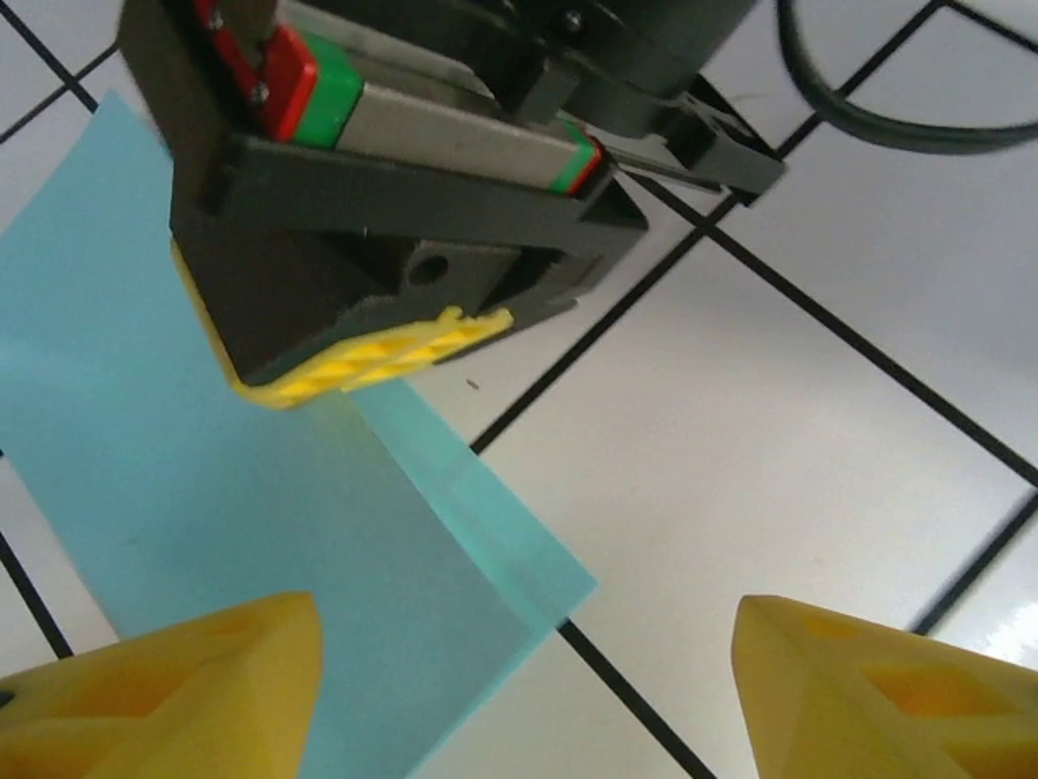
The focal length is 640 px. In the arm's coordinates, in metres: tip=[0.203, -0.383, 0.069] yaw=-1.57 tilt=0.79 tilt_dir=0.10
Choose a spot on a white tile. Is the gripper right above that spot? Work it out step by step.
White tile: at (722, 455)
Going straight down, the gripper lands at: (551, 620)
Offset right in the picture: about 0.042 m
Offset up in the picture: about 0.038 m
Picture right, in the arm's axes = (cos(yaw), sin(yaw)) = (cos(-1.57), sin(-1.57)) = (0.001, -1.000)
Picture up, in the arm's axes = (-sin(yaw), cos(yaw)) = (1.000, 0.001)
Move = offset right * picture right + offset up * picture up = 0.042 * (0.001, -1.000) + 0.038 * (1.000, 0.001) = (0.038, -0.042) m
Goal = tip + move = (0.203, -0.383) + (0.038, -0.042) = (0.241, -0.425) m
Length of the move = sqrt(0.038^2 + (-0.042)^2) = 0.057 m
Lined up (within 0.02 m)? 0.057 >= 0.02, so no
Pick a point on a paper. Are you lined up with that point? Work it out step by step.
Paper: at (192, 502)
Going straight down, the gripper lands at: (551, 620)
Offset right in the picture: about -0.096 m
Offset up in the picture: about 0.030 m
Picture right, in the arm's axes = (cos(yaw), sin(yaw)) = (cos(-1.57), sin(-1.57)) = (0.001, -1.000)
Picture up, in the arm's axes = (-sin(yaw), cos(yaw)) = (1.000, 0.001)
Move = offset right * picture right + offset up * picture up = -0.096 * (0.001, -1.000) + 0.030 * (1.000, 0.001) = (0.030, 0.096) m
Goal = tip + move = (0.203, -0.383) + (0.030, 0.096) = (0.233, -0.287) m
Length of the move = sqrt(0.030^2 + 0.096^2) = 0.101 m
Lined up (within 0.02 m)? 0.101 >= 0.02, so no
